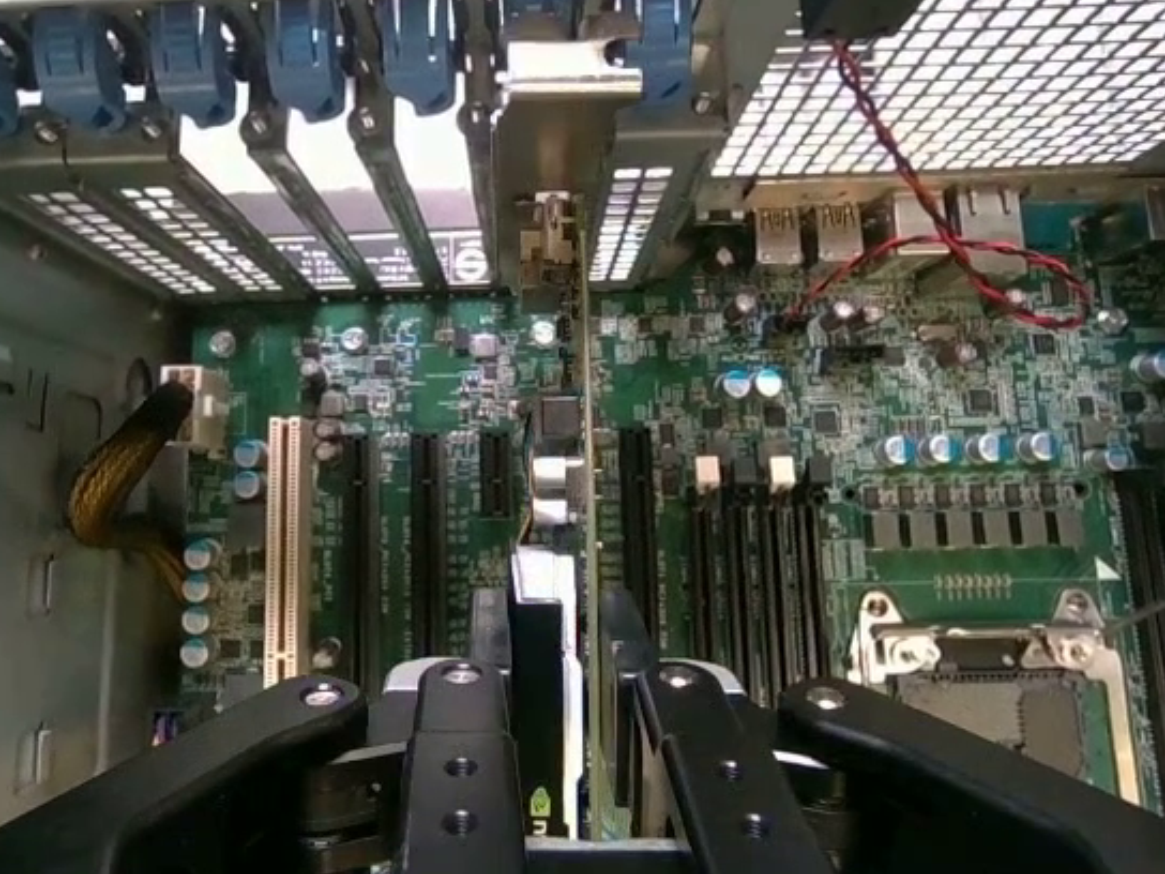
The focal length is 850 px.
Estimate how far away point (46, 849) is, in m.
0.073
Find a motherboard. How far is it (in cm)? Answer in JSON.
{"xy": [872, 388], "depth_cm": 25.0}
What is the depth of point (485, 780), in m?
0.083
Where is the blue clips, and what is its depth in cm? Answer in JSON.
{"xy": [187, 56], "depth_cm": 14.4}
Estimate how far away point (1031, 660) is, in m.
0.233
